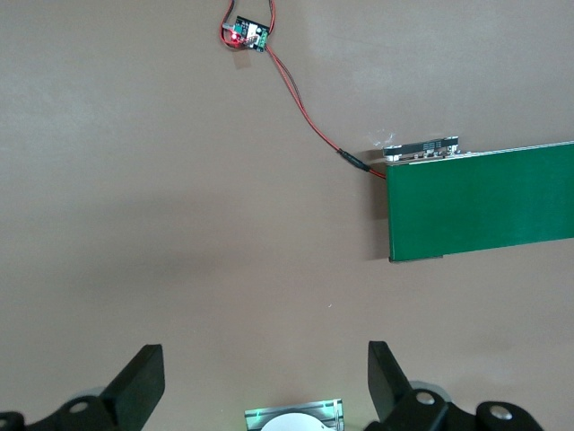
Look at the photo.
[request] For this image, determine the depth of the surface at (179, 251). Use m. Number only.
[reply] 0.591
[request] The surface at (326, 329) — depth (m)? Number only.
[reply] 0.645
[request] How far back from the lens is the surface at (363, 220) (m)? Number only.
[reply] 0.591
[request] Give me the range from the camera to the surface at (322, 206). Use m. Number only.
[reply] 0.581
